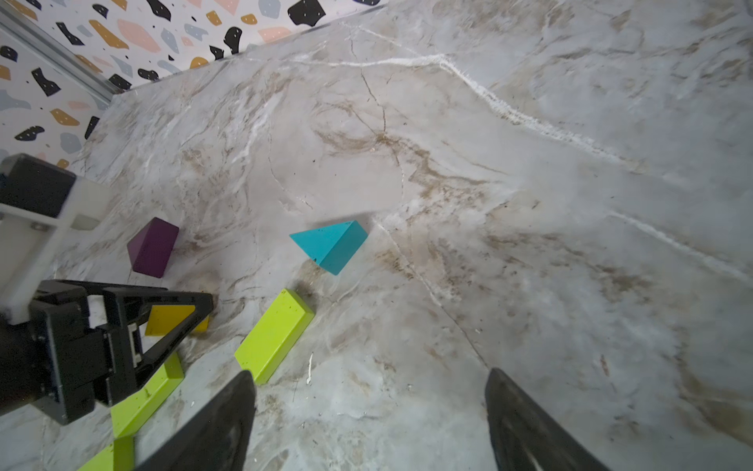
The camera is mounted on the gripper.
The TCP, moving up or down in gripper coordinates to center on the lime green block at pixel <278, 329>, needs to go 0.059 m down.
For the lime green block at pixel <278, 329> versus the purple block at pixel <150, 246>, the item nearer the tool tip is the lime green block.
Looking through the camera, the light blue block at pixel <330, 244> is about 0.192 m away.
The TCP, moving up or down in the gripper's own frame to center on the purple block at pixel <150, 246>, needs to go 0.048 m down.
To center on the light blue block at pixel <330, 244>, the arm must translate left.
